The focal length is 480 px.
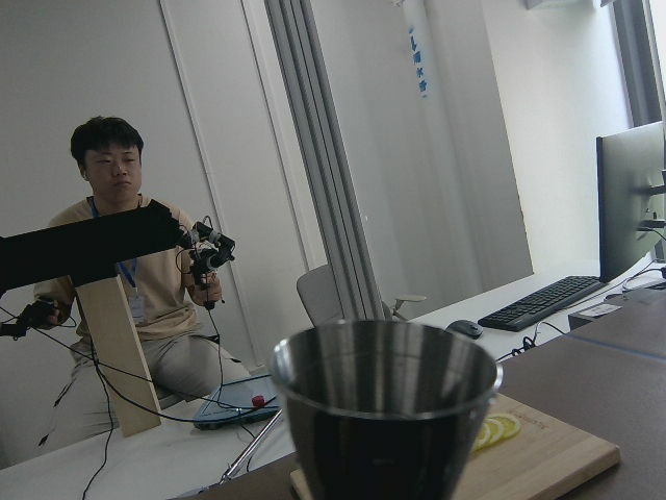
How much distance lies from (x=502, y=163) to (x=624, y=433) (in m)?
2.091

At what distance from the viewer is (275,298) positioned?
8.918 ft

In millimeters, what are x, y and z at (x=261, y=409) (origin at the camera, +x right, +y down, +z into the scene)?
(-163, 356, 1098)

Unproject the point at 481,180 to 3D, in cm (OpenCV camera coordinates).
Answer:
(80.4, -39.2, 263.5)

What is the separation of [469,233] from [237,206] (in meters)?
1.318

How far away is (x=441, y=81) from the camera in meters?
2.681

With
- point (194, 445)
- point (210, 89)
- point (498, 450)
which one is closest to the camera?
point (498, 450)

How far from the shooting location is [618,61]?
2.762 metres

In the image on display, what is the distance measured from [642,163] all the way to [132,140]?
4.656ft

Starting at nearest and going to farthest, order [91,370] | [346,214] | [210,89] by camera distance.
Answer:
[346,214], [91,370], [210,89]

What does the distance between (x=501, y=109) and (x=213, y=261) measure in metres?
1.765

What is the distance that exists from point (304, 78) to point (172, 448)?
33.61 inches

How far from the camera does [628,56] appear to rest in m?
2.734

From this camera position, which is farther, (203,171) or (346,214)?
(203,171)

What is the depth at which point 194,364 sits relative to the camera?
5.069 feet

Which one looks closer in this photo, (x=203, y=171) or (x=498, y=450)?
(x=498, y=450)

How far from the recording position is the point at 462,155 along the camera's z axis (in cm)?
270.1

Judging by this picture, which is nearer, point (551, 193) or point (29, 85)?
point (29, 85)

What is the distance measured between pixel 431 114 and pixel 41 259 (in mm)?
2120

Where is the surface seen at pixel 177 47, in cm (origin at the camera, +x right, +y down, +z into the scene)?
(-80.5, -105.9, 249.4)

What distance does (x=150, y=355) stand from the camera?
1.608 metres

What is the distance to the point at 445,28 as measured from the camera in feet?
8.433

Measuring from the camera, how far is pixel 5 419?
2182 mm
